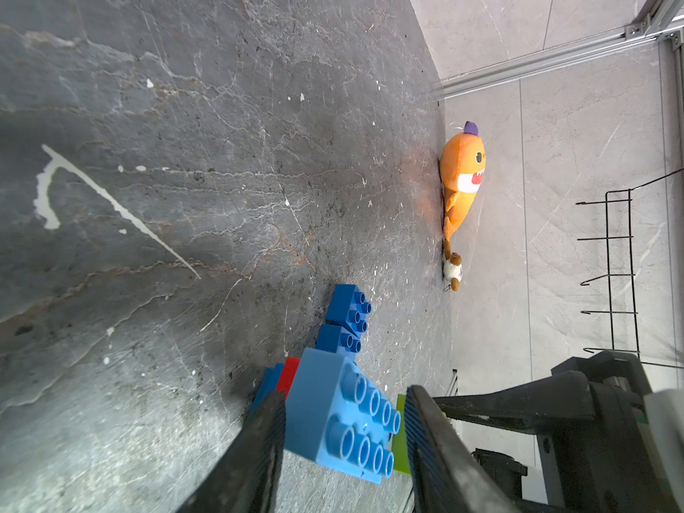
How far away from the viewer does the surface at column 570, row 473 sit?
14.4 cm
Between the surface at column 417, row 204 and the surface at column 336, row 141, which is nearer the lens?
the surface at column 336, row 141
Is it the case that the surface at column 145, row 398 lies farther from the camera than the surface at column 620, row 375?
no
